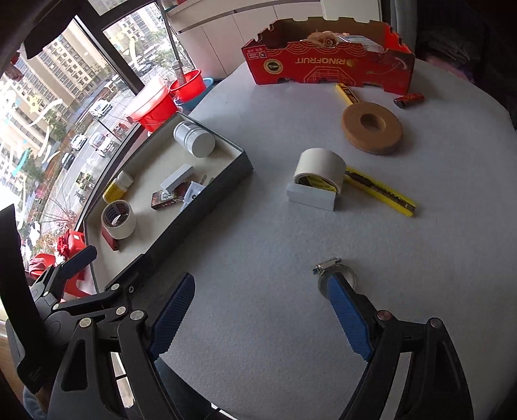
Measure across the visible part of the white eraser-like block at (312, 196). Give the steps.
Actual span: about 4.8 cm
Endpoints: (286, 190), (334, 202)
Apparent span = sqrt((334 - 286)^2 + (202 - 190)^2) = 49 px
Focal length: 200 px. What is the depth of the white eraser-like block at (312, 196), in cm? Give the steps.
Distance from the camera = focal length * actual span / apparent span = 200 * 4.8 / 49 = 19.6 cm
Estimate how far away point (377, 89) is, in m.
0.244
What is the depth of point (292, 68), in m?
0.268
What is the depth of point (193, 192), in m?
0.231
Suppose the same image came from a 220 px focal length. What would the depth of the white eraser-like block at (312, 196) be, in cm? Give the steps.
Distance from the camera = focal length * actual span / apparent span = 220 * 4.8 / 49 = 21.6 cm
